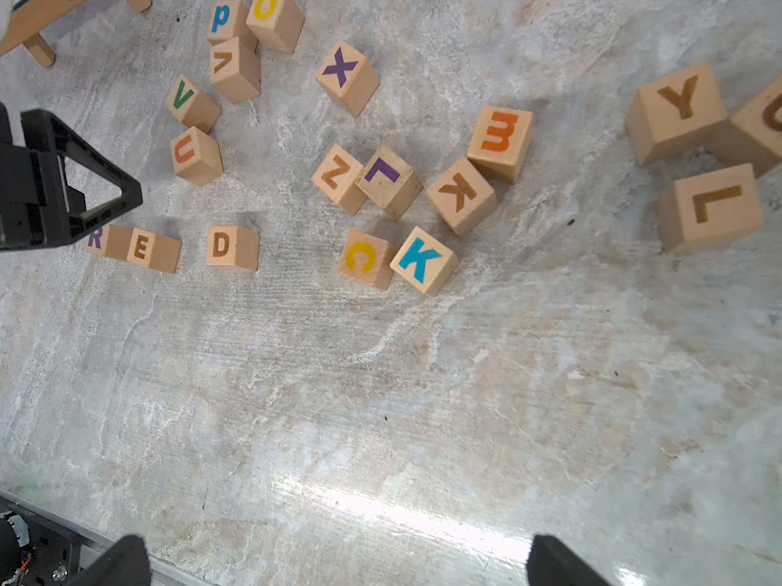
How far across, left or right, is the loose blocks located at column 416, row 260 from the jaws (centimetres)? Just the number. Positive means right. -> 4.3
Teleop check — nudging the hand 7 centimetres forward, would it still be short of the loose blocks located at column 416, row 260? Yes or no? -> Yes.
